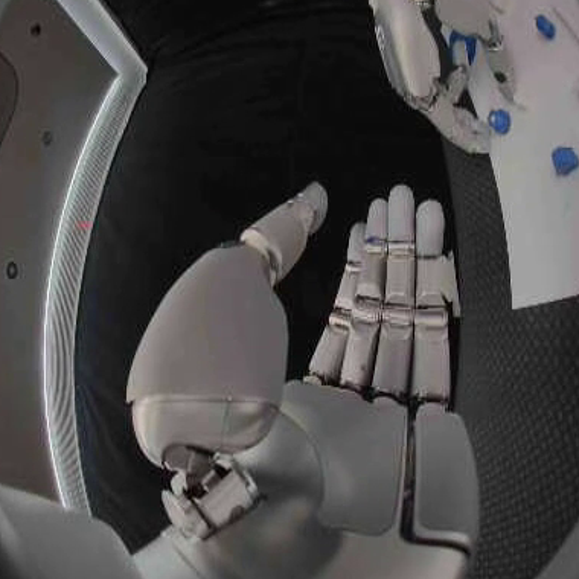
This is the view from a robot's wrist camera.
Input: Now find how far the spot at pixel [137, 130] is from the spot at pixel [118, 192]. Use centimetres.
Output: around 39.2 centimetres
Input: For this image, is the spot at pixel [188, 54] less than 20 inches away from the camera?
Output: no
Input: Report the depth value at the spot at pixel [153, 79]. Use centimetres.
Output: around 109.1 centimetres
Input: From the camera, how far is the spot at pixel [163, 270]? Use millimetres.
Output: around 755 millimetres
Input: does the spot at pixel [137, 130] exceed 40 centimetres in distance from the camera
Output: yes
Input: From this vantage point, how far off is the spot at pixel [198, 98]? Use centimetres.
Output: around 87.4 centimetres
